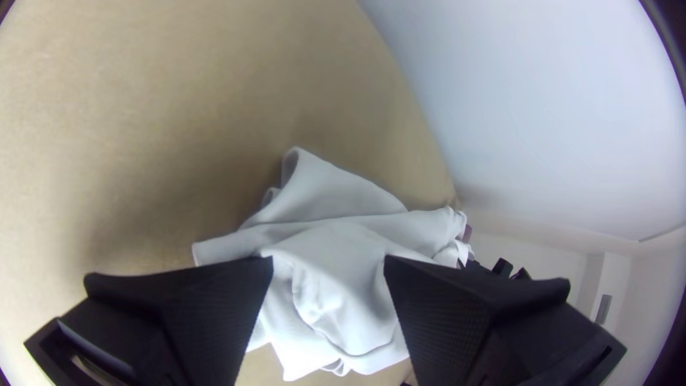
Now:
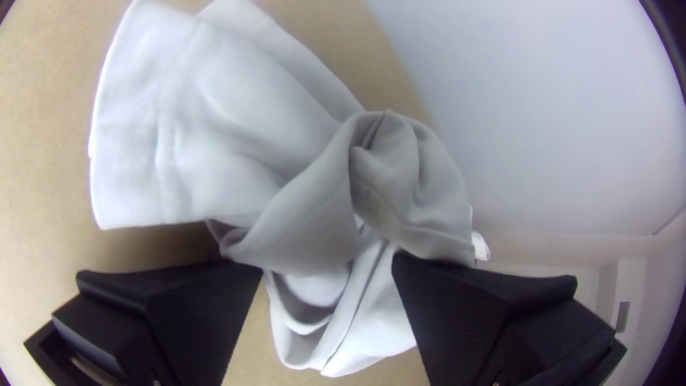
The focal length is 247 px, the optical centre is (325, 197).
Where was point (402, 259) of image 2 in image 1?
on the gripper
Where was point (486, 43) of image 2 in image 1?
[520, 78]
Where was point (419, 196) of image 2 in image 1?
hidden
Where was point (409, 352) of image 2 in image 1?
hidden
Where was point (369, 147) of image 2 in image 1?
hidden
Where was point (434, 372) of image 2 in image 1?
on the gripper
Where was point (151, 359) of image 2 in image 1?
on the gripper
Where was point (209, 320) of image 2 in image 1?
on the gripper
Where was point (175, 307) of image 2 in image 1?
on the gripper
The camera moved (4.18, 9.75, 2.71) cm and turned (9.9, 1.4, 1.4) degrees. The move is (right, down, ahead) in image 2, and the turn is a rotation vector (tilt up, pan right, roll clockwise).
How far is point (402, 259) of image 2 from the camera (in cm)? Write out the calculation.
In image 1: it moves with the camera, so can't triangulate
Depth by eye ≈ 9.7 cm
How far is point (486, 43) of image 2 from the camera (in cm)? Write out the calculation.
In image 1: (520, 78)
Lens distortion: too large to triangulate
Depth by eye ≈ 27.0 cm
